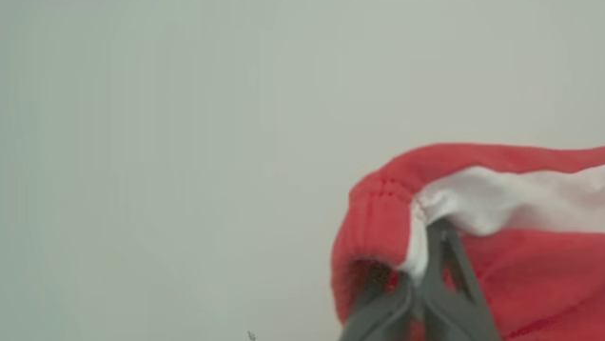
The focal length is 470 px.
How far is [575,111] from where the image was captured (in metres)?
0.431

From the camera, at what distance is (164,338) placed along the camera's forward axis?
347mm

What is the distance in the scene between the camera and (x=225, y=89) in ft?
1.192

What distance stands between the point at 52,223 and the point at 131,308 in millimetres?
75

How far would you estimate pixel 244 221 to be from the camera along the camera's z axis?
36.6 centimetres

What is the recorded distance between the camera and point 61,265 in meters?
0.334

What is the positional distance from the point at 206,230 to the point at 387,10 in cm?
22.5

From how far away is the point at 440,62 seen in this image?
397 mm

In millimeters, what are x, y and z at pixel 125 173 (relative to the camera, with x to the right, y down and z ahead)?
(-119, 4, 352)

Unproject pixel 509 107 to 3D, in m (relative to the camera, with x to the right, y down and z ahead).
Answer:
(0.193, -0.062, 0.412)

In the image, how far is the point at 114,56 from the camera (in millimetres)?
349

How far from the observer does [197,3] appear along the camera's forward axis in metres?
0.355

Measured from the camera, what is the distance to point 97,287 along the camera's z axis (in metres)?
0.337

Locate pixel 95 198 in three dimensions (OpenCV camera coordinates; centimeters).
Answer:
(-13.7, 2.0, 34.6)

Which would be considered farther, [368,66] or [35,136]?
[368,66]

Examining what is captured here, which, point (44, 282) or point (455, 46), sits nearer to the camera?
point (44, 282)

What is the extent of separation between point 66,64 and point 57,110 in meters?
0.031

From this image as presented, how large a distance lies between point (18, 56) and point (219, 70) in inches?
4.75

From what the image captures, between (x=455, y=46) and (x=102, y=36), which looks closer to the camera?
(x=102, y=36)

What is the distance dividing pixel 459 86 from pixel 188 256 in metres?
0.264

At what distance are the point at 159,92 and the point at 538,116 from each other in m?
0.332
